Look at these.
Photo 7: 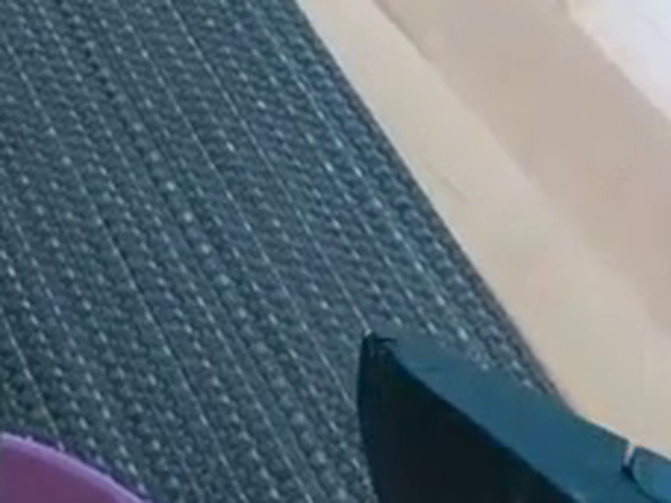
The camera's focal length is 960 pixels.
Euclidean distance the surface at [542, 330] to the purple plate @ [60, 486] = 5.2 inches
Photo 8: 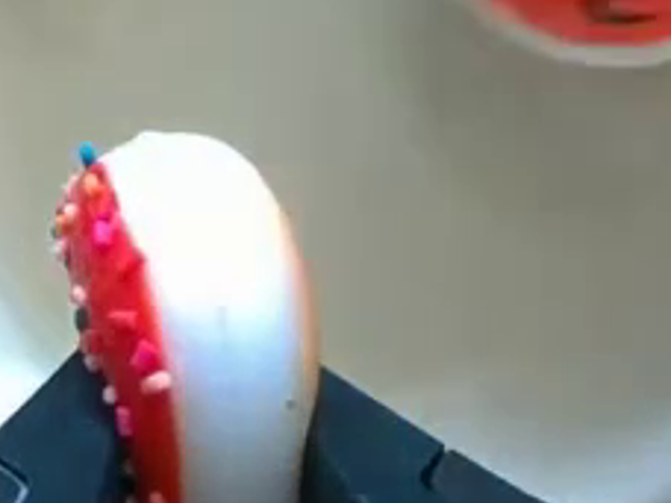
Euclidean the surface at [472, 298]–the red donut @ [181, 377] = 3.3 inches
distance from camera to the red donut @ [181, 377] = 3.1 inches
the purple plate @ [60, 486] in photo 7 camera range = 8.3 inches
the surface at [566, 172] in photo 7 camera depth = 11.4 inches
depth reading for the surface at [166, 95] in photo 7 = 11.0 inches
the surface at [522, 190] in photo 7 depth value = 11.2 inches
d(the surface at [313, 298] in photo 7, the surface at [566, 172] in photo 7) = 3.2 inches
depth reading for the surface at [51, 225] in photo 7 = 10.3 inches
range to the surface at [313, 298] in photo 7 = 10.4 inches
